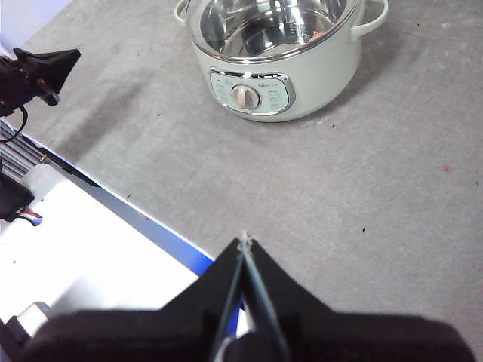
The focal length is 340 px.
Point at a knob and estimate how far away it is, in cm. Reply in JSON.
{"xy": [245, 96], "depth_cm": 44.2}
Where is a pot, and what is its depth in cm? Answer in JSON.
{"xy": [277, 58], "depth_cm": 40.4}
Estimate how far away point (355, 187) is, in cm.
44.5
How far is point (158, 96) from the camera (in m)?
0.61
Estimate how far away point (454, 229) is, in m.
0.39
